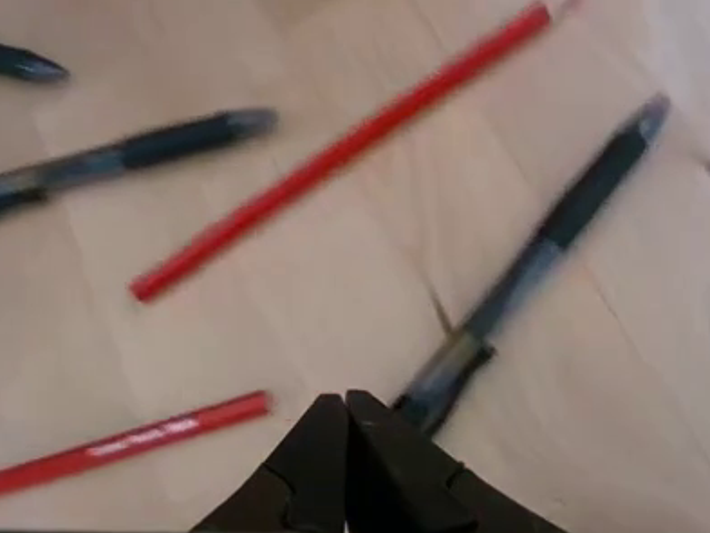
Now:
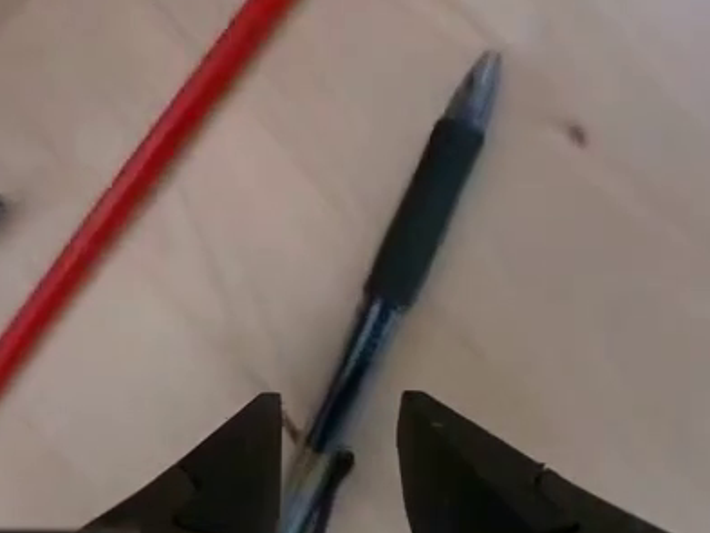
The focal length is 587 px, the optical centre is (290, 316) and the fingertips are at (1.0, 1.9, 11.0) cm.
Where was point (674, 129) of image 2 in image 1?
out of view
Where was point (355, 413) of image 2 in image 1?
[502, 318]
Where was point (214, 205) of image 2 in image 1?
[430, 156]
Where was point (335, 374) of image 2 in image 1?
[492, 289]
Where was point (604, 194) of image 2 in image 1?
out of view
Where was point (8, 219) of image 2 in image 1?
[271, 131]
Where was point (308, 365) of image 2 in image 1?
[470, 280]
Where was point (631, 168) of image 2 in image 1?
out of view
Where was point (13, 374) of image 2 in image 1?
[233, 242]
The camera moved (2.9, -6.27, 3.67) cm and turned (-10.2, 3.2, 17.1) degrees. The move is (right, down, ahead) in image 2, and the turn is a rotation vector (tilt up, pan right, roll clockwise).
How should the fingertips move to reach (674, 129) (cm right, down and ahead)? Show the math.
In image 1: out of view, so can't triangulate
Depth by eye ≈ 11.1 cm
Right of the camera ≈ 7.4 cm
Down from the camera ≈ -3.6 cm
Offset = (right, down, depth) - fingertips = (7.4, -3.6, 11.1) - (1.0, 1.9, 11.0) = (6.4, -5.5, 0.1) cm
Between the fingers? no
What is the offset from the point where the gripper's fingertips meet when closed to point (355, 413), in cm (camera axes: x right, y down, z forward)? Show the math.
In image 1: (502, 318)
Lens distortion: small
Corrected for the turn = (502, 318) rotated by (10.2, -3.2, -17.1) degrees = (446, 156)
Disparity in y = 156 - 413 = -257 px
Pixels from centre = 156 - 316 = -160 px
Depth = (focal length * move down - pixels from centre * move ahead) / disparity = (587 * (-6.27) - (-160) * 3.67) / (-257) = (-3680.49 - (-587.2)) / (-257) = -3093.29 / (-257) = 12.0 cm
Right of the camera = (x - centre x) * depth / focal length = (355 - 290) * 12.0 / 587 = 1.3 cm
Down from the camera = (y - centre y) * depth / focal length = (413 - 316) * 12.0 / 587 = 2.0 cm
Offset = (right, down, depth) - fingertips = (1.3, 2.0, 12.0) - (1.0, 1.9, 11.0) = (0.3, 0.1, 1.0) cm
Between the fingers? maybe
